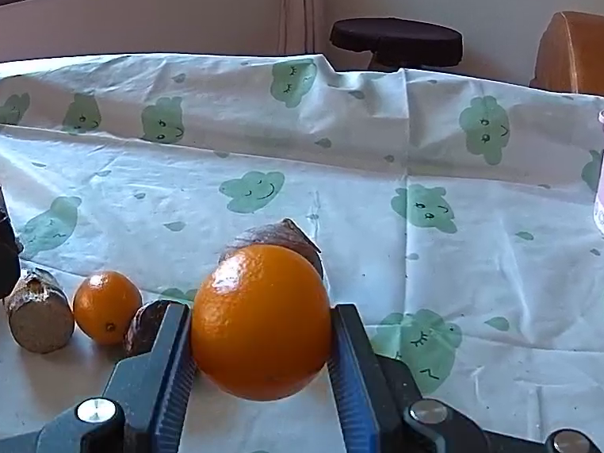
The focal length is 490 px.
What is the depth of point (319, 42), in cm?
242.4
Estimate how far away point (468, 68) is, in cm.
223.8
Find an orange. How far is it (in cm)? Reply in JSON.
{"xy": [261, 332], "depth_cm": 10.3}
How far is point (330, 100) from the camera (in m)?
0.407
